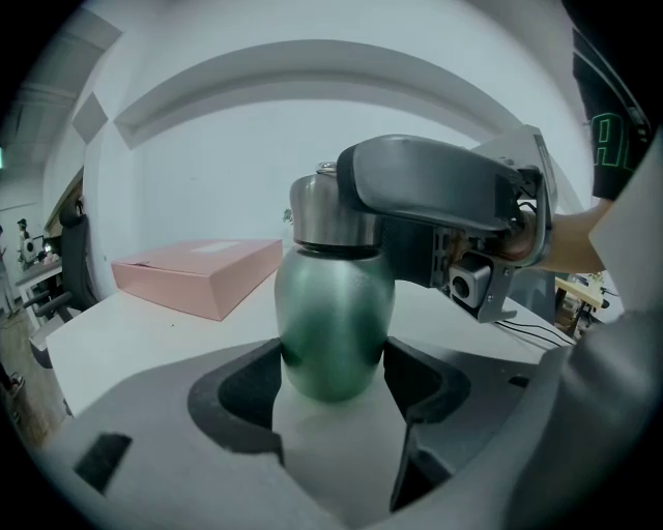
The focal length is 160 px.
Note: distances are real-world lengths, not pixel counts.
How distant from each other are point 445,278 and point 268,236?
0.549m

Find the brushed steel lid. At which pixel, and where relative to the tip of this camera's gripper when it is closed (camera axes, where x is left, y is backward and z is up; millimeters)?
[322,218], offset (12, 50, 71)

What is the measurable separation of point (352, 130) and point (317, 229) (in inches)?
23.68

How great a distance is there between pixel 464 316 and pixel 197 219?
844mm

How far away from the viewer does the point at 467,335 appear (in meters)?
0.135

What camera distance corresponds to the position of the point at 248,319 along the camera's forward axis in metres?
0.167

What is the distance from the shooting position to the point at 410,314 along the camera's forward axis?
183 mm

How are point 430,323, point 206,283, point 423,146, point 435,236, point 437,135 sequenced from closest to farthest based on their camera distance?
point 423,146, point 435,236, point 206,283, point 430,323, point 437,135

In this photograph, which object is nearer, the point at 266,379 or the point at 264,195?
the point at 266,379

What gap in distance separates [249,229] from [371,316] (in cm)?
59.0

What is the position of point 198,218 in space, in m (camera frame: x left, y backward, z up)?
(0.544, -0.509, 0.184)

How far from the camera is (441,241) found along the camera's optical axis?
4.49 inches

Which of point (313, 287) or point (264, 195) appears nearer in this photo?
point (313, 287)

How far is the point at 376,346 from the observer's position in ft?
0.241

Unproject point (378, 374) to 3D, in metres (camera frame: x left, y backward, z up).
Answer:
(-0.036, -0.103, -0.085)

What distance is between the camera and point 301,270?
6.4 centimetres

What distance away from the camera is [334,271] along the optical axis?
0.061m

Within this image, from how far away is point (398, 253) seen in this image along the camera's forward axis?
0.122m

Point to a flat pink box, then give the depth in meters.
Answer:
(198, 272), 0.141 meters

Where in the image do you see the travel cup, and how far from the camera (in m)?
(334, 322), 0.062 m
